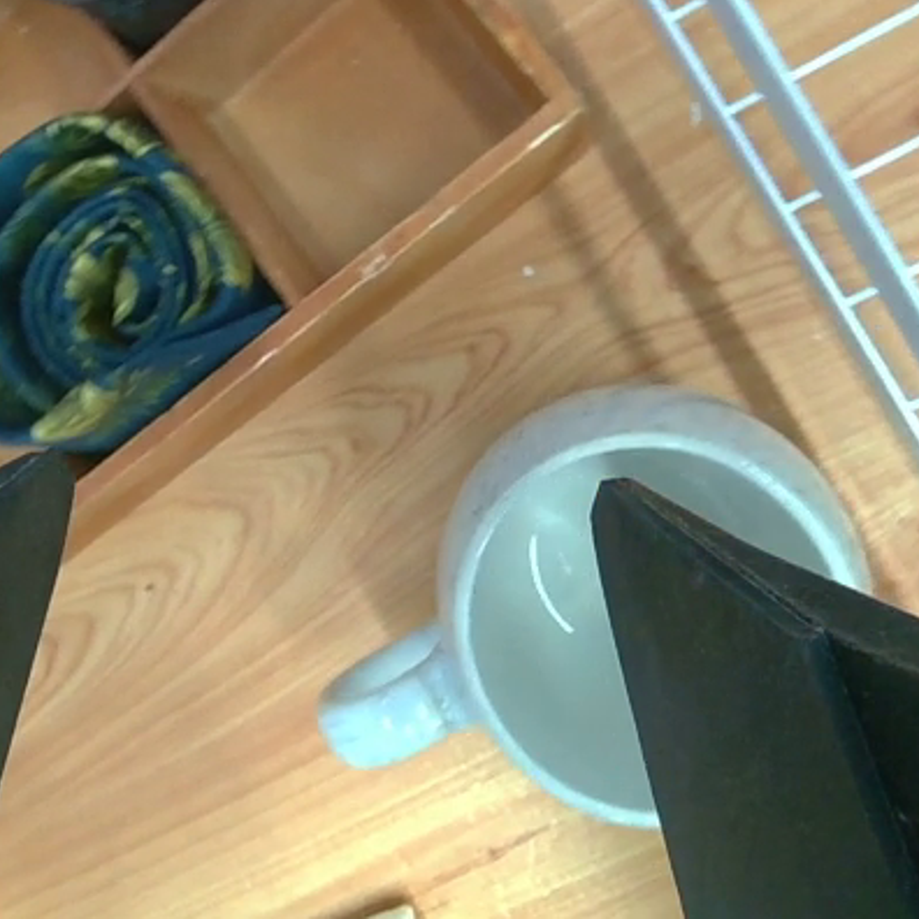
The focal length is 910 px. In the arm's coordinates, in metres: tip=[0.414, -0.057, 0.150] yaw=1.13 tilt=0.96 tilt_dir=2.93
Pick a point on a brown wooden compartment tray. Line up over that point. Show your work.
Brown wooden compartment tray: pixel (351, 93)
Going straight down, the gripper lands at: (468, 457)
Error right in the image ≈ -0.036 m
Error up in the image ≈ 0.111 m
Image right, in the arm's axes = (cos(yaw), sin(yaw)) = (cos(1.13), sin(1.13)) = (0.427, 0.904)
Image up, in the arm's axes = (-sin(yaw), cos(yaw)) = (-0.904, 0.427)
Move = error right * image right + error up * image up = -0.036 * (0.427, 0.904) + 0.111 * (-0.904, 0.427) = (-0.116, 0.015) m
Target = tip + move = (0.414, -0.057) + (-0.116, 0.015) = (0.298, -0.042) m
Distance to move = sqrt((-0.116)^2 + 0.015^2) = 0.117 m
Lined up already (within 0.02 m)? 0.117 >= 0.02, so no
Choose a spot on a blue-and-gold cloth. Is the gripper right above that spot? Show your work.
Blue-and-gold cloth: pixel (89, 281)
Going straight down, the gripper lands at: (468, 457)
Error right in the image ≈ -0.106 m
Error up in the image ≈ 0.048 m
Image right, in the arm's axes = (cos(yaw), sin(yaw)) = (cos(1.13), sin(1.13)) = (0.427, 0.904)
Image up, in the arm's axes = (-sin(yaw), cos(yaw)) = (-0.904, 0.427)
Move = error right * image right + error up * image up = -0.106 * (0.427, 0.904) + 0.048 * (-0.904, 0.427) = (-0.089, -0.075) m
Target = tip + move = (0.414, -0.057) + (-0.089, -0.075) = (0.325, -0.132) m
Distance to move = sqrt((-0.089)^2 + (-0.075)^2) = 0.116 m
Lined up (within 0.02 m)? 0.116 >= 0.02, so no
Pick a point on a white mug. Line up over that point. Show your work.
White mug: pixel (516, 662)
Going straight down, the gripper lands at: (468, 457)
Error right in the image ≈ 0.023 m
Error up in the image ≈ -0.046 m
Image right, in the arm's axes = (cos(yaw), sin(yaw)) = (cos(1.13), sin(1.13)) = (0.427, 0.904)
Image up, in the arm's axes = (-sin(yaw), cos(yaw)) = (-0.904, 0.427)
Move = error right * image right + error up * image up = 0.023 * (0.427, 0.904) + (-0.046) * (-0.904, 0.427) = (0.051, 0.001) m
Target = tip + move = (0.414, -0.057) + (0.051, 0.001) = (0.465, -0.056) m
Distance to move = sqrt(0.051^2 + 0.001^2) = 0.051 m
Lined up already (within 0.02 m)? 0.051 >= 0.02, so no
